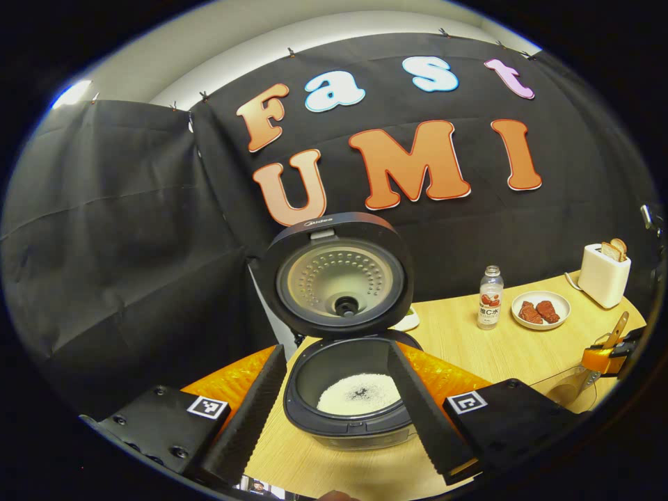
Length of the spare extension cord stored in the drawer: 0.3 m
**Question:** Can you tell if point (289, 151) is closer to the camera than point (301, 311)? Write 1 for yes and 0 for no.
**Answer:** 0

**Question:** Next, the distance between the rice cooker @ (346, 390) and point (223, 145). (in centimetres)
**Answer:** 117.7

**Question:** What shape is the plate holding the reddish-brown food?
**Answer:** The plate is round.

**Question:** What is the distance between the camera and the rice cooker @ (346, 390) in centimetres?
**Answer:** 35.5

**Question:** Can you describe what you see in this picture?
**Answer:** My gripper's two jaws are around an open rice cooker with white contents on a light wooden table, with a bottle, a plate of reddish-brown food and a white toaster to the right, and large letters spelling 'Fast UMI' on a black curtain behind.

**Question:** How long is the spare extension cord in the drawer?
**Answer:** The spare extension cord is 0.3 m long.

**Question:** What depth would a depth sensor at the camera report for point (177, 280) in centimetres?
**Answer:** 63.3

